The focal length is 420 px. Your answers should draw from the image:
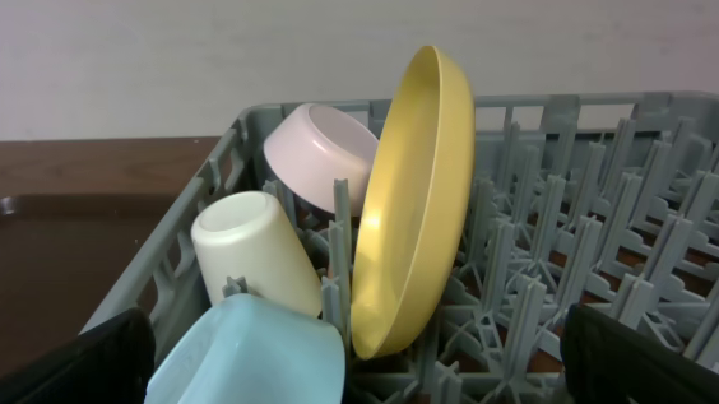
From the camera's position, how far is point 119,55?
570 millimetres

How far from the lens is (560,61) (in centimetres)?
55.3

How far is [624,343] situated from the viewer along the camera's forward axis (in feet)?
0.251

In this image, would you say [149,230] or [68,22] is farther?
[68,22]

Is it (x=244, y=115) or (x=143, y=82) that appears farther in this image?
(x=143, y=82)

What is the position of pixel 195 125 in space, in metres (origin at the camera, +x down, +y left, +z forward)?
(-0.117, 0.249, 0.620)

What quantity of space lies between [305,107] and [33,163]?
46.5 centimetres

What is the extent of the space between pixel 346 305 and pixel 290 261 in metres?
0.046

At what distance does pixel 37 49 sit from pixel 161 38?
0.188 meters

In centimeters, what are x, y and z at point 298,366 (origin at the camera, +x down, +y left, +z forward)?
(6.3, 2.3, 15.9)

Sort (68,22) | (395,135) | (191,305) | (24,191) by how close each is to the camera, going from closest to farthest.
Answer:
(191,305), (395,135), (24,191), (68,22)

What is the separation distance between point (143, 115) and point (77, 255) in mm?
297

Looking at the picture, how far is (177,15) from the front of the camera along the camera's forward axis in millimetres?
540

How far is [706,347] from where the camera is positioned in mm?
265

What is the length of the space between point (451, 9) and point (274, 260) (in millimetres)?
430

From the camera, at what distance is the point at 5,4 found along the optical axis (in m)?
0.541

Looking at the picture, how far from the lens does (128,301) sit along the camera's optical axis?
20.5cm

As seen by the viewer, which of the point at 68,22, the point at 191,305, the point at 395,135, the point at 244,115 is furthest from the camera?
the point at 68,22

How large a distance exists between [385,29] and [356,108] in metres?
0.170

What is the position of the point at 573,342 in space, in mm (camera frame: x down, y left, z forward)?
(31, -47, 93)

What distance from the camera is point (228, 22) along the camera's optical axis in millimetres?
541

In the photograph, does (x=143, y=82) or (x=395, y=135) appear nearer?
(x=395, y=135)

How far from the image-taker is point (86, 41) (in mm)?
561
